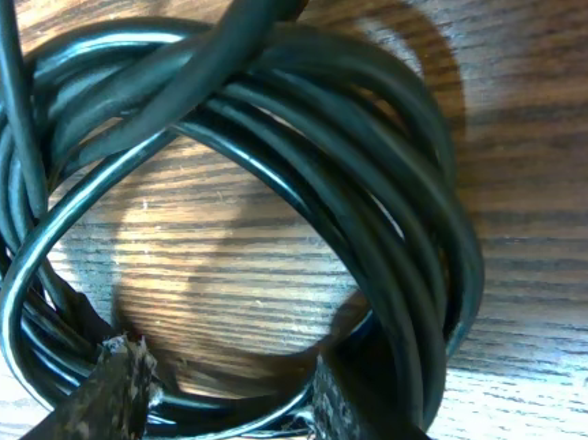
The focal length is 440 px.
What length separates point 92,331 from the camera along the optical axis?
11.8 cm

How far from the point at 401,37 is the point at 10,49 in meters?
0.06

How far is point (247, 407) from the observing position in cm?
11.0

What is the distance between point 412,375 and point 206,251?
5.1 centimetres

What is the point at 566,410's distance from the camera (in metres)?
0.09

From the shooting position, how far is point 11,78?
0.07 meters

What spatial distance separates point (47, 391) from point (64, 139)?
0.07 meters

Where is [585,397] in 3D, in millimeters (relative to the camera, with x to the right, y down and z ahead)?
(51, 31, 86)

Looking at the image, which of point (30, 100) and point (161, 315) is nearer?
point (30, 100)

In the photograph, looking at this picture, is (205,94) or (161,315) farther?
(161,315)

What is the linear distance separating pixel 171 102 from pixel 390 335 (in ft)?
0.17

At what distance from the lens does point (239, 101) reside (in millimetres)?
67

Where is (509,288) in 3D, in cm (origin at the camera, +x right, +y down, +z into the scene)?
(3.6, 1.2, 8.1)

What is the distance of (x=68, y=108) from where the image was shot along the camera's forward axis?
7.3 cm

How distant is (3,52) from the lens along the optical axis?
0.208 ft

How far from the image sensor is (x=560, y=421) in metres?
0.09

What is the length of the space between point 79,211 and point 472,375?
8.3cm

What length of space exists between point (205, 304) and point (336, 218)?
0.178ft

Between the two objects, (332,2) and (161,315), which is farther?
(161,315)

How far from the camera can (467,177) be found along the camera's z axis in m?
0.07

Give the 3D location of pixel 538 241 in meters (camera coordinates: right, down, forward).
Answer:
(0.038, 0.003, 0.075)
